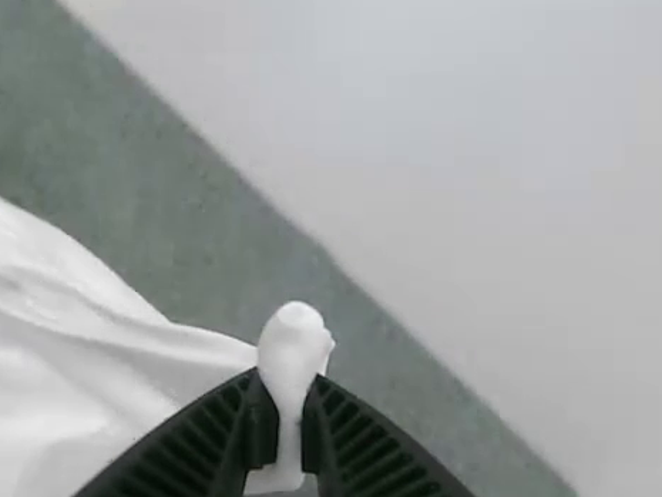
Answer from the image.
How far off is the point at <400, 101> from whoever took this picture, in cm? Answer in a sentence. -> Measured from the camera, the point at <400, 101> is 47.5 centimeters away.
What's the distance to the point at <248, 101> from the camera position, in cm? Answer in a sentence. -> From the lens, the point at <248, 101> is about 52.0 centimeters away.
Which one is less deep in the scene, the point at <150, 49> or the point at <86, 242>? Answer in a sentence. -> Between the point at <150, 49> and the point at <86, 242>, the one more in the foreground is the point at <86, 242>.
